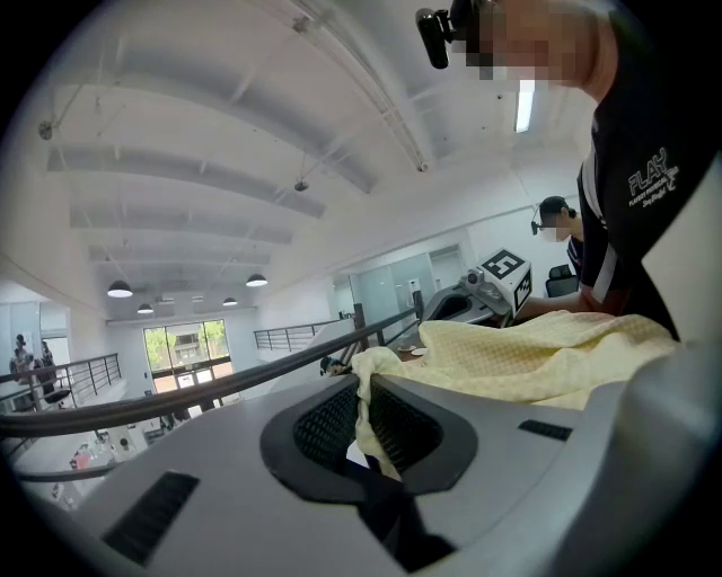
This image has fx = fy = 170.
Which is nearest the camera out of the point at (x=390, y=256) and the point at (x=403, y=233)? point at (x=403, y=233)
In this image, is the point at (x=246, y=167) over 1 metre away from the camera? Yep
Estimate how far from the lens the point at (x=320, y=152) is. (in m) 2.24
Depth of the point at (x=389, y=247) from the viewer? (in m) 3.34
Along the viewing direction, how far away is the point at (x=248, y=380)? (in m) 0.64
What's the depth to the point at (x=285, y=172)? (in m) 2.52
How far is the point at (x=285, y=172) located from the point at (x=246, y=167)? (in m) 0.69
